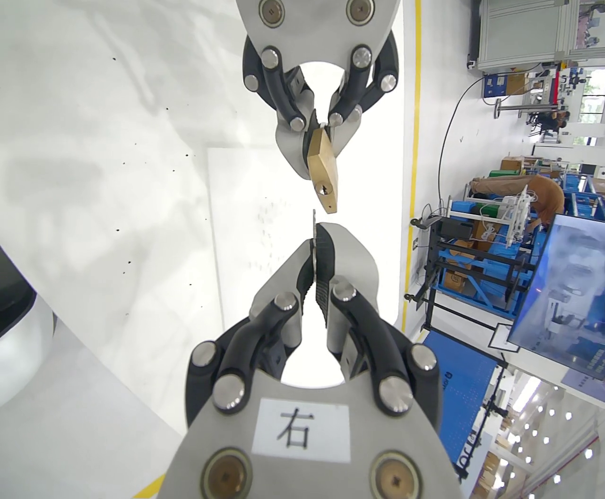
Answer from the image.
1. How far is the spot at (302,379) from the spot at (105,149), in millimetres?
506
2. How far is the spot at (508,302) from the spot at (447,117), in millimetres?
1981
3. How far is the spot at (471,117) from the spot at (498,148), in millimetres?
2147
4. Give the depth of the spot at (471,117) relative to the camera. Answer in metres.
2.739
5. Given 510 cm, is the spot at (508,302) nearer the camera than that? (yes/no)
yes
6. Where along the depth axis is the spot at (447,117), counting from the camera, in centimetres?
228.6
